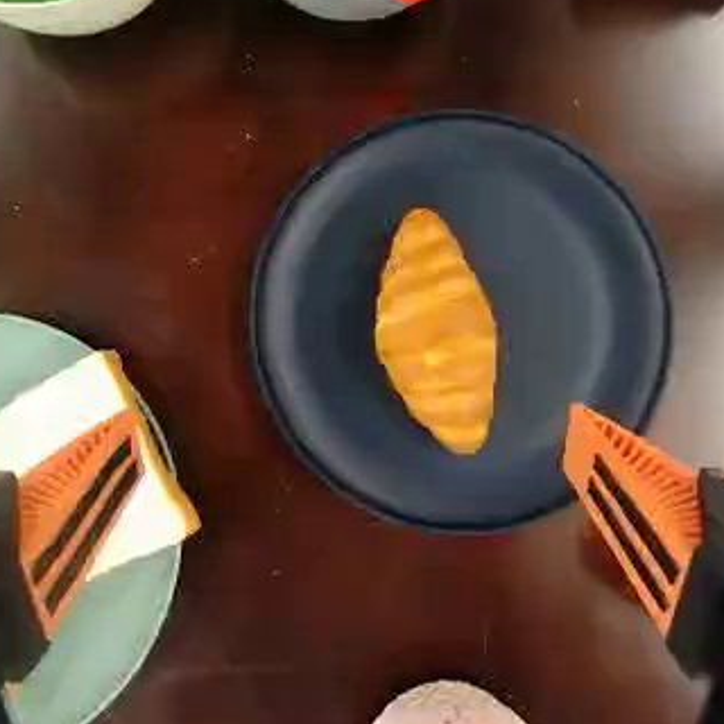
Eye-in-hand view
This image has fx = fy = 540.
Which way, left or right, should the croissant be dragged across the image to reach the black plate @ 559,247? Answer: Right.
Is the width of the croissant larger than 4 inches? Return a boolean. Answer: False
